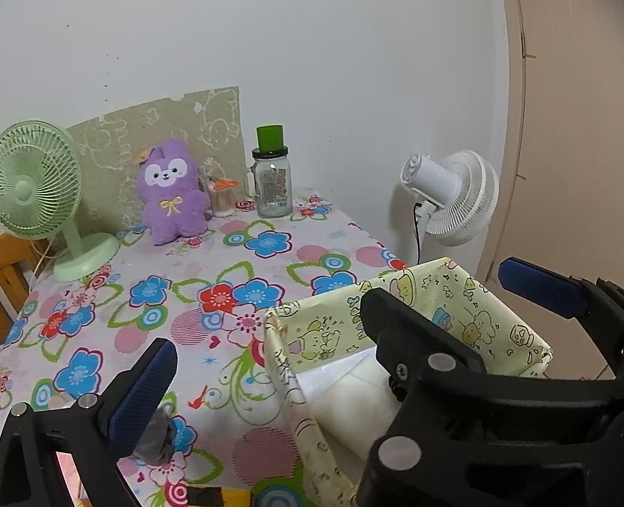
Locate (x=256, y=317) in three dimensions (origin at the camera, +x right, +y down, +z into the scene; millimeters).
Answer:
(-68, 80, 346)

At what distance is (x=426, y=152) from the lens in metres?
0.85

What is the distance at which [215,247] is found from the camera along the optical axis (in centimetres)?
49.6

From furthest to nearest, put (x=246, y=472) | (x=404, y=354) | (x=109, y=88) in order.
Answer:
(x=109, y=88), (x=246, y=472), (x=404, y=354)

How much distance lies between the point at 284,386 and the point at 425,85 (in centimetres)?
91.2

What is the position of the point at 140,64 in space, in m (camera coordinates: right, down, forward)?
(-0.360, -0.415, 0.432)

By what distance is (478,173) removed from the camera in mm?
644

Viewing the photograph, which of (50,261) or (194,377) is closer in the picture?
(194,377)

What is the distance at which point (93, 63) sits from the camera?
37.3 cm

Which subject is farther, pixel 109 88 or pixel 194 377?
pixel 109 88

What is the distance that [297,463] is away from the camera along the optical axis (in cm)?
19.3

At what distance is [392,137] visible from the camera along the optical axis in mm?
776

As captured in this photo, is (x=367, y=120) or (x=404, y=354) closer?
(x=404, y=354)

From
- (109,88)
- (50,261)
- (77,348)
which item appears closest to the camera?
(77,348)

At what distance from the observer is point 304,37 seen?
1.786 feet

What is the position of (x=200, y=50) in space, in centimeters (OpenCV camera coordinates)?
(-23.6, -45.1, 47.3)

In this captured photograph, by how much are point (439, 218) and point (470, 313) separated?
22.27 inches

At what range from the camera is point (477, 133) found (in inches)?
35.34

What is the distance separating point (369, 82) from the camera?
2.182 feet

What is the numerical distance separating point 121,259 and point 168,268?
0.446 feet

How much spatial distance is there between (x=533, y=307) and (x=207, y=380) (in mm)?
1261

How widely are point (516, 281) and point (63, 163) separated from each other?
560 mm

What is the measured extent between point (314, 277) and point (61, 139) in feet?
1.53
